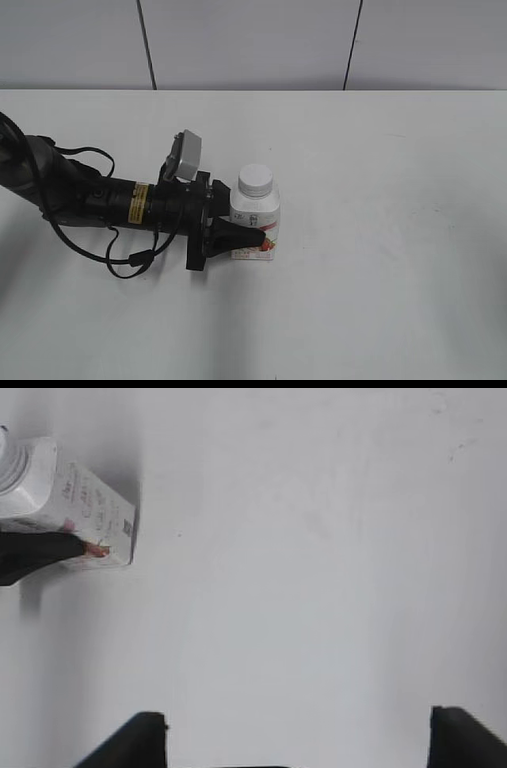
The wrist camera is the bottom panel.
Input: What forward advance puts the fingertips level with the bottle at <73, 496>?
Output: ~27.8 centimeters.
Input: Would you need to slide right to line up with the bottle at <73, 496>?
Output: No.
